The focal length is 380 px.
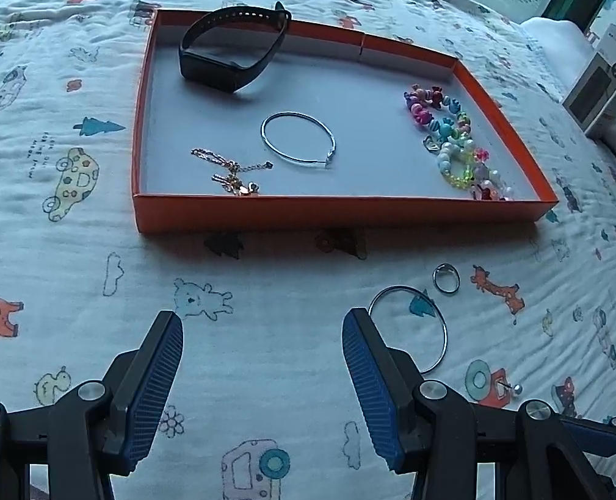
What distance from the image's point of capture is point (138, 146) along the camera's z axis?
0.540 ft

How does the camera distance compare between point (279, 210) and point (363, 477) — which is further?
point (279, 210)

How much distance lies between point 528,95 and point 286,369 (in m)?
0.50

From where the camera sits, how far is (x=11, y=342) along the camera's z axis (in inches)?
4.75

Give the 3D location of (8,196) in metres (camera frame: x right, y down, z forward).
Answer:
(-0.158, -0.026, 0.151)

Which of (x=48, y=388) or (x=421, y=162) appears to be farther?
(x=421, y=162)

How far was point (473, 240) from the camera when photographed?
0.24 metres

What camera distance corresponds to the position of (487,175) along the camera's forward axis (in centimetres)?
26.9

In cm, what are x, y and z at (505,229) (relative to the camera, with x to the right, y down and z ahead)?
(14.9, -1.3, 25.5)

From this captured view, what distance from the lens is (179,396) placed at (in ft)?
0.45

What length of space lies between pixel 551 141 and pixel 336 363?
40.1cm

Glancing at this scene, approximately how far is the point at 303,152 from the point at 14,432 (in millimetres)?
209

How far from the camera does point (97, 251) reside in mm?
156

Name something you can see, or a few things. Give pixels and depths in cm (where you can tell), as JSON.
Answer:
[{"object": "small white appliance", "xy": [604, 82]}, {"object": "orange tray", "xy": [323, 210], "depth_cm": 18.3}, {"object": "large silver hoop", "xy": [421, 313]}, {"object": "coloured bead string", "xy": [451, 144]}, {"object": "gold chain", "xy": [231, 178]}, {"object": "black wristband", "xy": [234, 48], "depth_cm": 26.8}]

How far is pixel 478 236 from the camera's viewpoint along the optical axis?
0.24 meters

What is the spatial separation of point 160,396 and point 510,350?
0.20 metres

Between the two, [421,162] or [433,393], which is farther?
[421,162]

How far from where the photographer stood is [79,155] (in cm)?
17.9
